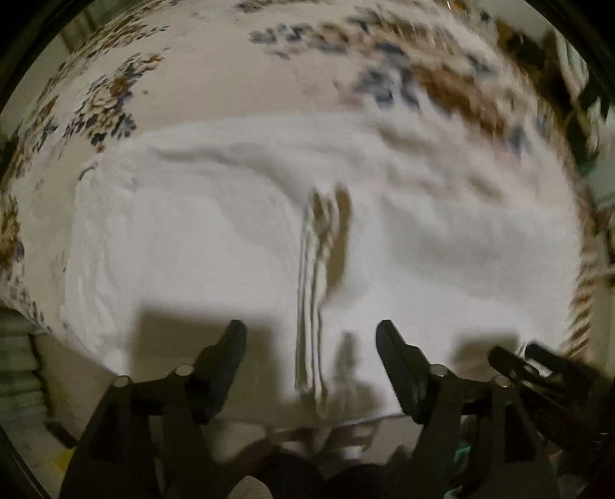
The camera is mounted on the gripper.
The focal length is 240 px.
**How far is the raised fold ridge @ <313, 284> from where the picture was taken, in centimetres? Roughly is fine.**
17 cm.

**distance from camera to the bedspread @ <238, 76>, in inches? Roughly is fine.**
7 in.

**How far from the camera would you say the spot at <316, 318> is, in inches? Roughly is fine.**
6 in.

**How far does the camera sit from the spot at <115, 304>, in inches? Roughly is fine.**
6 in.

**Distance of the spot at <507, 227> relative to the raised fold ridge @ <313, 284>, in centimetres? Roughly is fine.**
21 cm.

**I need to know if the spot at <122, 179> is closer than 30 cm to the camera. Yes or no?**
Yes.

